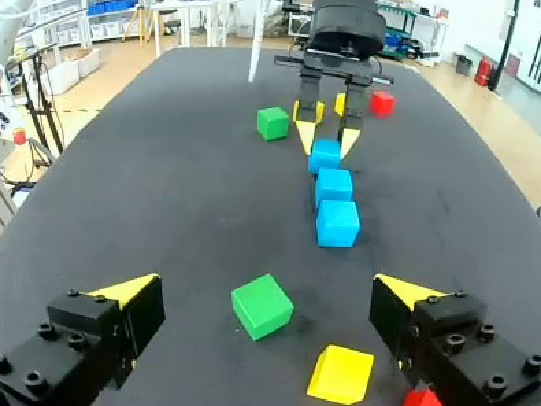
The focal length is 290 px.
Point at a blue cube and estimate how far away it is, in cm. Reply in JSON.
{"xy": [337, 216], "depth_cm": 23.6}
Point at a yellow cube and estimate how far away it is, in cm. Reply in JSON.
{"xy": [340, 380], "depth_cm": 13.1}
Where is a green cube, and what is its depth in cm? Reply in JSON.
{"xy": [260, 303], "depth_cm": 17.0}
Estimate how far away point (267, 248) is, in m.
0.240
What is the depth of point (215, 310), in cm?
19.2
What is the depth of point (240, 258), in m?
0.230
